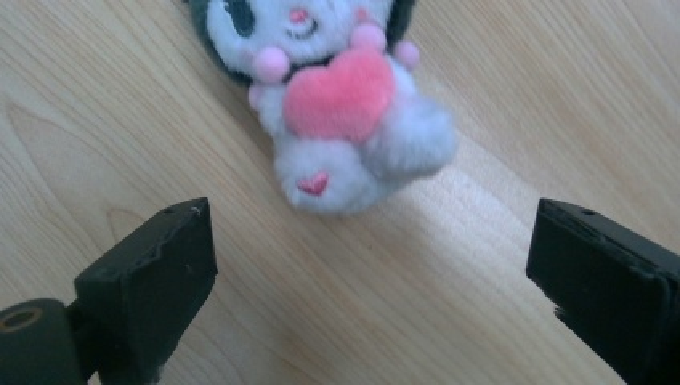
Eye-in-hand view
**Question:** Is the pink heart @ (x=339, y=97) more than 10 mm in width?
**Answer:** yes

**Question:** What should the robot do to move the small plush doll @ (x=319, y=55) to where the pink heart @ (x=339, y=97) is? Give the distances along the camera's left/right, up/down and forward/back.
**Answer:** right: 6 mm; down: 14 mm; back: 8 mm

